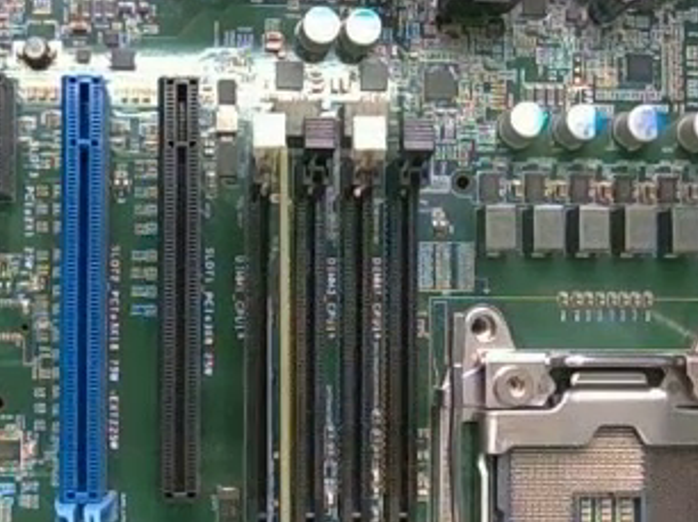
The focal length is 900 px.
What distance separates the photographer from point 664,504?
207 millimetres

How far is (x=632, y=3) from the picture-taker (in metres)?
0.206

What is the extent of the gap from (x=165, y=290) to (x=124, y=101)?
0.140 feet

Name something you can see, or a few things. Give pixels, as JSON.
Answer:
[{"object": "ram", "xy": [286, 340]}]

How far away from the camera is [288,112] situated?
200 millimetres

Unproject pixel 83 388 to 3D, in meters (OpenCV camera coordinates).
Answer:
(-0.055, 0.027, 0.181)

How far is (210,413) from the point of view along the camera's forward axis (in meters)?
0.194

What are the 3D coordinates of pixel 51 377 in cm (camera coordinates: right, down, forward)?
(-6.5, 2.5, 18.9)

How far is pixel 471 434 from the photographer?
202 millimetres

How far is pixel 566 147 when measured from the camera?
0.209 m

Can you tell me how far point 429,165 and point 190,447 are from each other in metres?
0.079

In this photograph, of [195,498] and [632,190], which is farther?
[632,190]

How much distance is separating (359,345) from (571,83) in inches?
3.01

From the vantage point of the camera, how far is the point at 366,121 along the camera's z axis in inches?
7.27

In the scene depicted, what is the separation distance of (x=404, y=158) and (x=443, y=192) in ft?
0.070

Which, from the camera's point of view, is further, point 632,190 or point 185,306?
point 632,190

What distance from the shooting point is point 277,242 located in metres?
0.193
